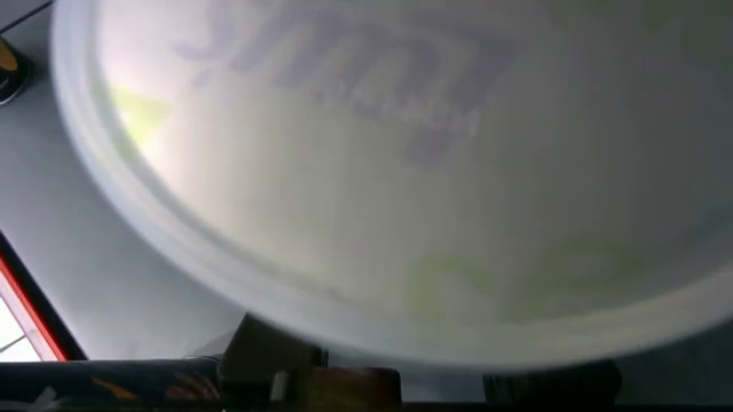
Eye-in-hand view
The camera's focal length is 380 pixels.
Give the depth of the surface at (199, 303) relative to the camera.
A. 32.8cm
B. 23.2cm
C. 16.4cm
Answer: B
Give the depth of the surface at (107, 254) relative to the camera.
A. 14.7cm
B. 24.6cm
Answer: B
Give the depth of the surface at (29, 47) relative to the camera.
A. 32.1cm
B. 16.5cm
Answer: A
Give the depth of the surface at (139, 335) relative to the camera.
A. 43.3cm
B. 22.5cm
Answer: B
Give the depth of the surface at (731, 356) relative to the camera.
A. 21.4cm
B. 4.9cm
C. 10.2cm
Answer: A
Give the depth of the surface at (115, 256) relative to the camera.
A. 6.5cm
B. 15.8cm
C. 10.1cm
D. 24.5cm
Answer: D
